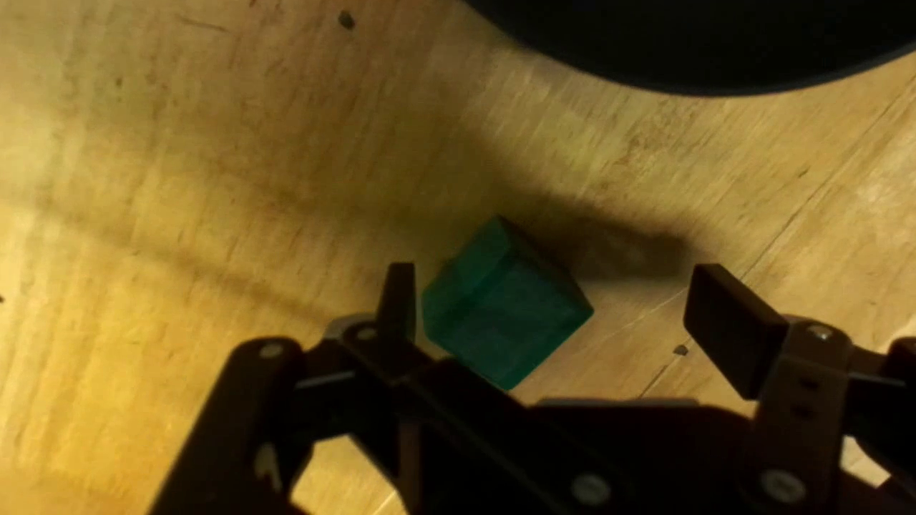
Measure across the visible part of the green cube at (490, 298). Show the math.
Actual size ≈ 4.4 cm
Edges: (450, 259), (549, 355)
Size in the image = √((549 - 450)² + (355 - 259)²) = 138 px
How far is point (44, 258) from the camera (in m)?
0.164
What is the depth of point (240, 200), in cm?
16.2
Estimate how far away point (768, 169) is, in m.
0.167
